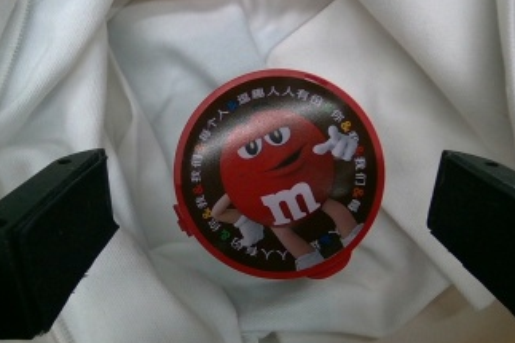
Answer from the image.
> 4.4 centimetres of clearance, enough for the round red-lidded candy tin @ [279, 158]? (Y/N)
N
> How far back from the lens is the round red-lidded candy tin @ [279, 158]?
Approximately 0.103 metres.
